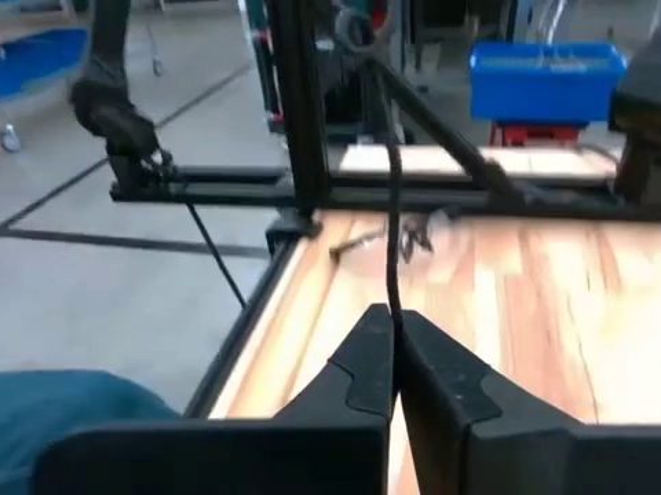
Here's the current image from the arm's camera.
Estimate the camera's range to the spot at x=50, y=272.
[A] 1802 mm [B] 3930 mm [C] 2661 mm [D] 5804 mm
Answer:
[A] 1802 mm
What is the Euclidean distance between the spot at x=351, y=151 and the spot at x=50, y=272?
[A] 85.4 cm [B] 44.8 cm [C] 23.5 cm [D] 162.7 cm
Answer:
[D] 162.7 cm
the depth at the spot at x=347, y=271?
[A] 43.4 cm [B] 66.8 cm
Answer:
[A] 43.4 cm
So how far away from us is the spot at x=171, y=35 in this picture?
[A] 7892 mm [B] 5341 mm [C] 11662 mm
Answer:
[B] 5341 mm
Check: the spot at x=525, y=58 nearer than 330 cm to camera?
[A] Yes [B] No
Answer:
[A] Yes
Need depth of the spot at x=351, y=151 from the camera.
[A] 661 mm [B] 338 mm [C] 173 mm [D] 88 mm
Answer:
[A] 661 mm
